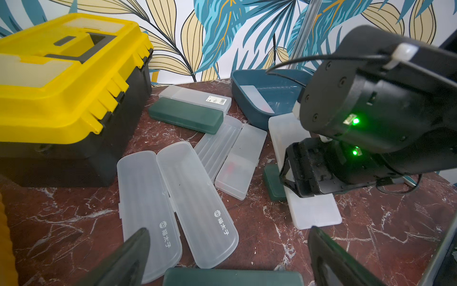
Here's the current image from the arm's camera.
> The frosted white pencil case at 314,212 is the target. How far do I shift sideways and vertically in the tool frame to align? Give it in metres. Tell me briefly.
It's 0.120 m right and 0.094 m down.
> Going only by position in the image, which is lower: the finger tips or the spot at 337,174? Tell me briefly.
The finger tips are lower in the image.
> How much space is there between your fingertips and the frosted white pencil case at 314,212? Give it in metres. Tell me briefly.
About 0.179 m.
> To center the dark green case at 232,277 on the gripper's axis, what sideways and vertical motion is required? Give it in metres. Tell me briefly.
Approximately 0.006 m right and 0.171 m down.
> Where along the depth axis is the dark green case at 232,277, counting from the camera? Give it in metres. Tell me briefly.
Its depth is about 0.224 m.
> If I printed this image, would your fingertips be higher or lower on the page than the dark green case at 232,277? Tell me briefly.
The fingertips are higher in the image.
